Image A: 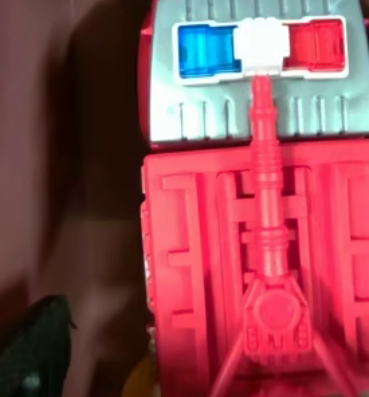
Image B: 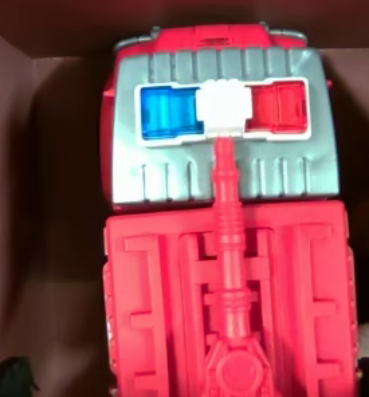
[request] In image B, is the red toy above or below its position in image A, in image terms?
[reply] Below
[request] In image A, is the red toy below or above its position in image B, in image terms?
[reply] Above
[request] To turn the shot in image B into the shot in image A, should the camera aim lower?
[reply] Yes
